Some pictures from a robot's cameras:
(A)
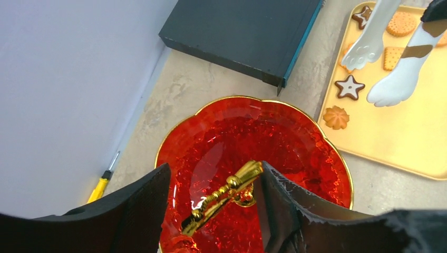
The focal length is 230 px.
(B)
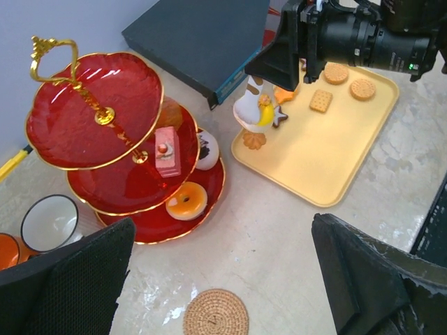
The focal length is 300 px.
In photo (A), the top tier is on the right.
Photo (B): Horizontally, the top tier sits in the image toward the left.
